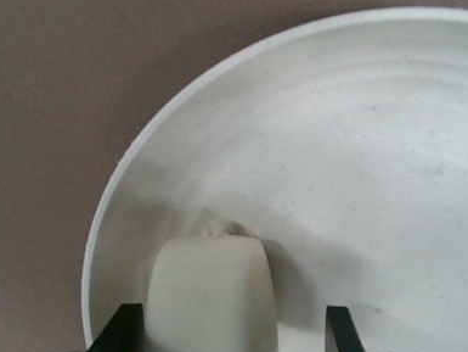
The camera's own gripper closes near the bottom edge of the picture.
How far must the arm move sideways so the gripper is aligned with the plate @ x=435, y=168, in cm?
right 6.4 cm

